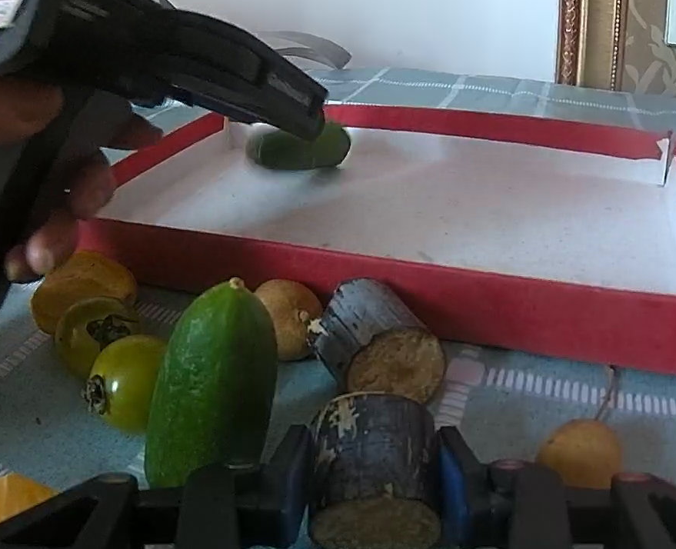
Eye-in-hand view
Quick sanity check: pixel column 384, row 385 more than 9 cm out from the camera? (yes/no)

yes

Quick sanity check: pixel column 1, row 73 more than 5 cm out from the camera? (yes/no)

yes

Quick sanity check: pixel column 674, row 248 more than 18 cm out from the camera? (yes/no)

yes

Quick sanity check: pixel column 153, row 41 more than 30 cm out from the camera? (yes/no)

no

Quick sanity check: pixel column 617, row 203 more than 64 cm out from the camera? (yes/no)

no

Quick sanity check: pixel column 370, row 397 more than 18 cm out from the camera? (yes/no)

no

